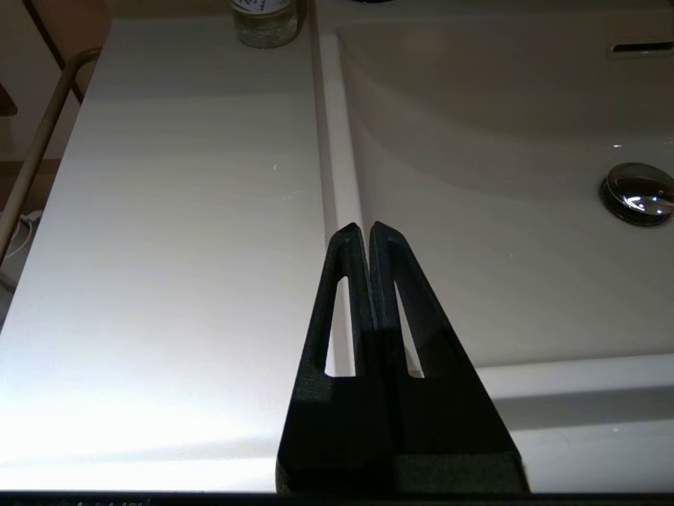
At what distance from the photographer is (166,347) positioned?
28.3cm

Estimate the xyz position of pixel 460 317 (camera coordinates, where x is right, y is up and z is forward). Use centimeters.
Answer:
(9.4, -4.9, 34.9)

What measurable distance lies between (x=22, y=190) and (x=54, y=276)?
113mm

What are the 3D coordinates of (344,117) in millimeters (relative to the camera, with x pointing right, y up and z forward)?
(5, 98, 331)

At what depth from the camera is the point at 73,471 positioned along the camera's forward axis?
238 mm

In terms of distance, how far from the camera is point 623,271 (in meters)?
0.388

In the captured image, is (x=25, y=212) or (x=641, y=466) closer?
(x=641, y=466)

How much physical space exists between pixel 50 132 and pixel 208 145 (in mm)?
162

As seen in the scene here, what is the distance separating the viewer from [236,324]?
294 mm

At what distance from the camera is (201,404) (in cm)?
26.2

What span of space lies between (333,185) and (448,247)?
0.142 m

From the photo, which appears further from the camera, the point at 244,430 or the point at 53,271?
the point at 53,271

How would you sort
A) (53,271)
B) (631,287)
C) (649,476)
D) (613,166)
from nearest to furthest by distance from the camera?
1. (649,476)
2. (53,271)
3. (631,287)
4. (613,166)

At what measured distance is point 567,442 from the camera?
25.5cm

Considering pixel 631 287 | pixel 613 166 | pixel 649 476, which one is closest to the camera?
pixel 649 476

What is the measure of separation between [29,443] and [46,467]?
1.9cm

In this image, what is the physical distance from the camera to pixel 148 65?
1.487ft

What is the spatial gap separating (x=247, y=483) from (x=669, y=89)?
1.709 feet

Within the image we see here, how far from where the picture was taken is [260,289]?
0.311 m

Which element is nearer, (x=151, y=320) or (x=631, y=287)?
(x=151, y=320)

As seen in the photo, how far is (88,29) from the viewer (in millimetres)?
515

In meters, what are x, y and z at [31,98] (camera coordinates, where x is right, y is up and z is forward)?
(-0.398, 0.201, 0.575)

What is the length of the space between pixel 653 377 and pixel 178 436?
257 mm
